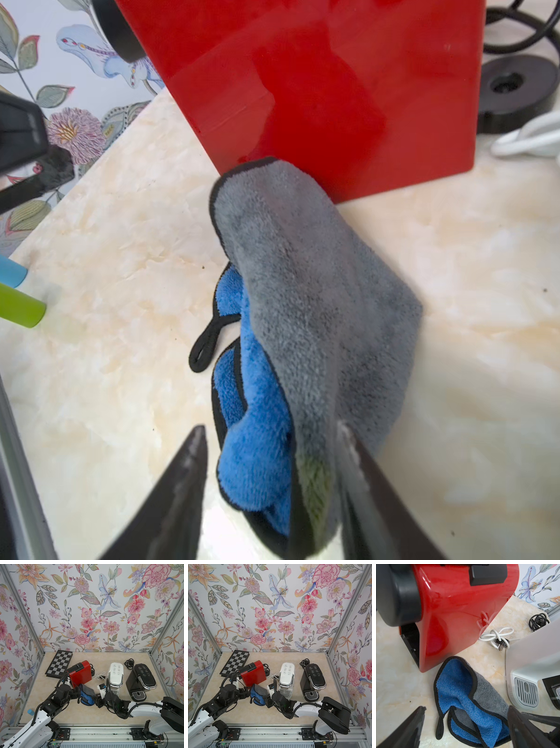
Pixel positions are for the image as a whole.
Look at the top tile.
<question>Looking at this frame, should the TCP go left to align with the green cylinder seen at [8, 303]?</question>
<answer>yes</answer>
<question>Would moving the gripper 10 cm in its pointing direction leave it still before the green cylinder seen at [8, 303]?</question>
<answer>yes</answer>
